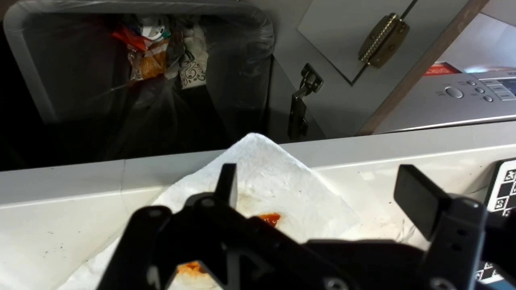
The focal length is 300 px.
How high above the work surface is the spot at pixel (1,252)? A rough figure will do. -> 0mm
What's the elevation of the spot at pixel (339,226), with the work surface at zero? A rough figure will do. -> 22mm
